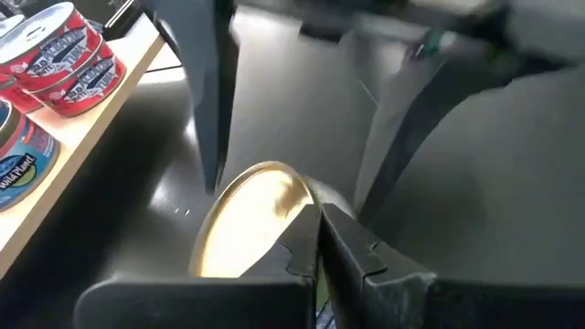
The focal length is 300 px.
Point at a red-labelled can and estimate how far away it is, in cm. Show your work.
Pixel: (82, 90)
Edge pixels: (50, 107), (119, 59)
Size in pixels = √((119 − 50)² + (107 − 59)²) = 84 px
True size ≈ 7.5 cm
Depth = focal length × true size ÷ size in pixels = 300 × 7.5 ÷ 84 = 26.8 cm
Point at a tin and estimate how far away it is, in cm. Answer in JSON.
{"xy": [29, 146], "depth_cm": 22.5}
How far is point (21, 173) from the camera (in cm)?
22.1
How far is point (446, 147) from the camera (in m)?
0.183
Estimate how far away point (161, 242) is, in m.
0.214
